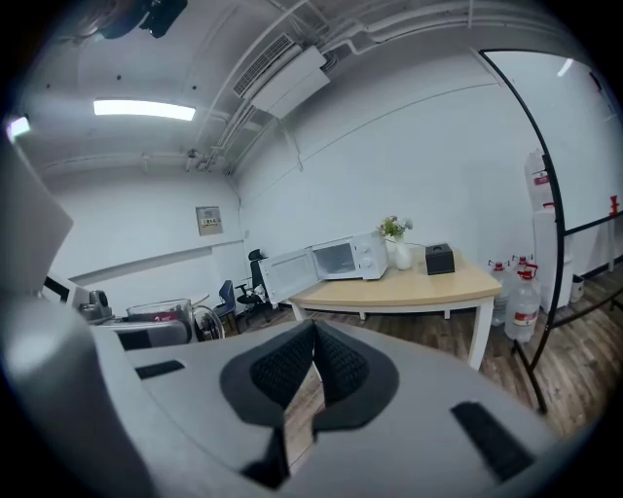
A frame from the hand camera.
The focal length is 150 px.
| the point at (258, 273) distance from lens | 2.69 meters |
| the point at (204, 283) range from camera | 2.36 meters |
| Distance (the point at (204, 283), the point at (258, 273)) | 1.06 meters |
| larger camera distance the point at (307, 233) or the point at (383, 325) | The point at (307, 233) |
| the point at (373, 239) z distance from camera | 0.72 meters |
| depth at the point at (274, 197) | 2.33 meters |
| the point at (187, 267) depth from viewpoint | 2.17 meters |
